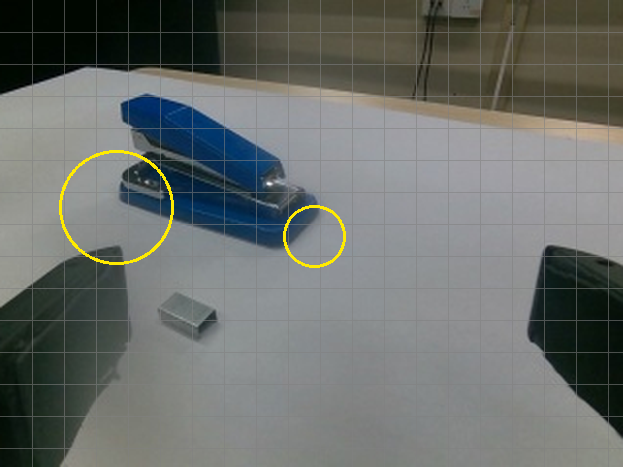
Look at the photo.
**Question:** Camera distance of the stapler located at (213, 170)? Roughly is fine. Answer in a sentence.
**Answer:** Relative to the camera, the stapler located at (213, 170) sits at a depth of 244 mm.

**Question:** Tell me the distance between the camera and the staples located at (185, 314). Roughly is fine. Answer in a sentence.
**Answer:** The distance between the lens and the staples located at (185, 314) is 186 mm.

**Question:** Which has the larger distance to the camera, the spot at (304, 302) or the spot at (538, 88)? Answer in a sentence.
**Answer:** Of the spot at (304, 302) and the spot at (538, 88), the more remote from the camera is the spot at (538, 88).

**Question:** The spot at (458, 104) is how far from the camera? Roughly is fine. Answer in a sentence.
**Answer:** The spot at (458, 104) has a depth from the camera of 1412 mm.

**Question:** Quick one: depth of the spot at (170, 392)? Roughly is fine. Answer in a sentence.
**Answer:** The camera depth at the spot at (170, 392) is 161 mm.

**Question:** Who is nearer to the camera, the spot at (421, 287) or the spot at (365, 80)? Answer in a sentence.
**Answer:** Measured from the camera, the closer of the spot at (421, 287) and the spot at (365, 80) is the spot at (421, 287).

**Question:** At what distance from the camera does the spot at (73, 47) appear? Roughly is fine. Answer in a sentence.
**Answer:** The camera sees the spot at (73, 47) at a depth of 873 mm.

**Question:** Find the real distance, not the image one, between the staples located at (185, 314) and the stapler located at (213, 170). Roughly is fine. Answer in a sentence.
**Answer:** The distance from the staples located at (185, 314) to the stapler located at (213, 170) is 93 mm.

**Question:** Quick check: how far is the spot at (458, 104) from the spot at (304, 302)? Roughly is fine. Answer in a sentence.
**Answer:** The straight-line distance between the spot at (458, 104) and the spot at (304, 302) is 1384 mm.

